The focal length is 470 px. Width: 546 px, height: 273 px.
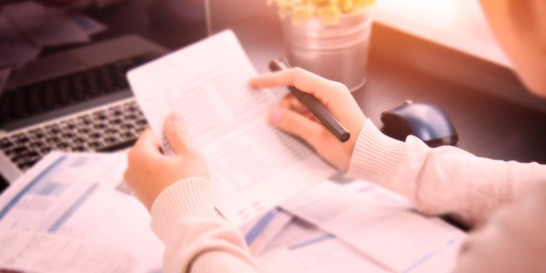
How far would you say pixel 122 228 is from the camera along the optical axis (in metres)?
0.70

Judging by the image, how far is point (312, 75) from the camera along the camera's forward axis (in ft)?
1.79

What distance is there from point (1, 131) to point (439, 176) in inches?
30.3

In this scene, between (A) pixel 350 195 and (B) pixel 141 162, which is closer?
(B) pixel 141 162

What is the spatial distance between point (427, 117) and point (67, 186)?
0.57 meters

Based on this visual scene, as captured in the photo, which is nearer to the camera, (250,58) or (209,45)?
(209,45)

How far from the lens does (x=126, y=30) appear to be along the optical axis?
0.95 m

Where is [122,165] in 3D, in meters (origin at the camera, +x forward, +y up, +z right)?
(0.80, -0.05, -0.26)

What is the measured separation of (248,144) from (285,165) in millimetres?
61

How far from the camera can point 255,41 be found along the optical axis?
1076 mm

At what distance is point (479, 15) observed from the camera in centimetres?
46

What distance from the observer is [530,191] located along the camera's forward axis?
353 millimetres

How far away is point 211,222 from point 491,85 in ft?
1.45

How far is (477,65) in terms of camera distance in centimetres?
68

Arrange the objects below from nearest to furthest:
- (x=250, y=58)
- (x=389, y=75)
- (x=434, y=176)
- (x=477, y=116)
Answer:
(x=434, y=176) < (x=477, y=116) < (x=389, y=75) < (x=250, y=58)

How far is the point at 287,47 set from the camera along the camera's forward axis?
785 millimetres

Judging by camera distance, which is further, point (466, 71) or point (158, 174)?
point (466, 71)

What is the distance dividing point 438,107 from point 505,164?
0.49 ft

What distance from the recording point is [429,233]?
2.09 ft

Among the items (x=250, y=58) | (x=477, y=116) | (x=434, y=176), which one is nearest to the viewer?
(x=434, y=176)

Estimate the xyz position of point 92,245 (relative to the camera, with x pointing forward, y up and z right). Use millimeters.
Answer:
(663, -155, -257)

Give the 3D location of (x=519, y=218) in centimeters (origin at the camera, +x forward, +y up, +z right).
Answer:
(33, -6, 17)

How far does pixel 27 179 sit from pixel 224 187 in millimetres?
362
